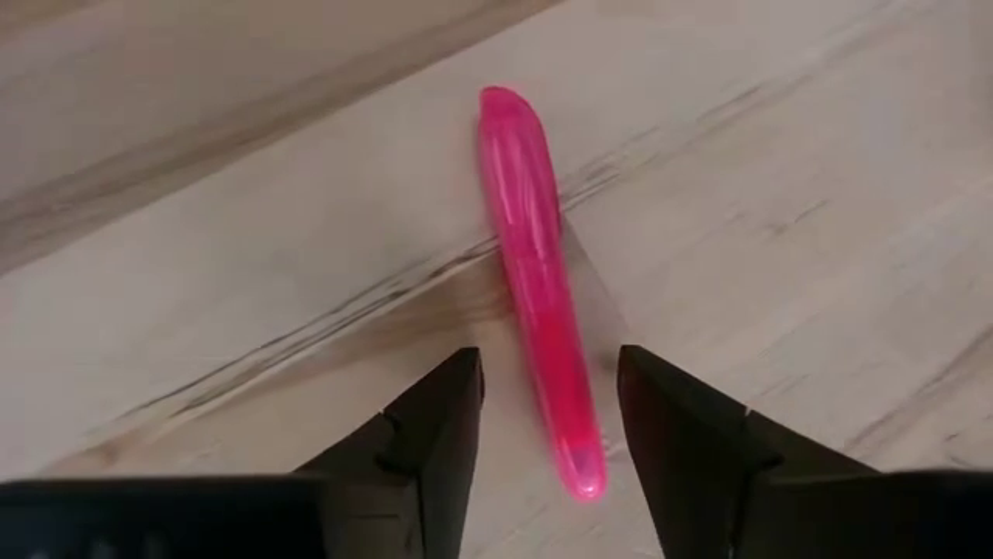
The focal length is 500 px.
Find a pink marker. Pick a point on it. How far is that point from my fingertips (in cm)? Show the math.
Where the fingertips would meet: at (556, 365), depth ≈ 10.9 cm
Pink marker: at (536, 263), depth ≈ 10.1 cm
Ahead = object depth - fingertip depth = 10.1 - 10.9 = -0.8 cm
Right of the fingertips ≈ -0.5 cm
Down from the fingertips ≈ -2.2 cm
Distance = sqrt(ahead^2 + right^2 + down^2) = sqrt((-0.8)^2 + (-0.5)^2 + (-2.2)^2) = 2.4 cm
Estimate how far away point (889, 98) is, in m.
0.12
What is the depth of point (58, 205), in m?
0.10
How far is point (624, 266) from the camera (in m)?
0.11
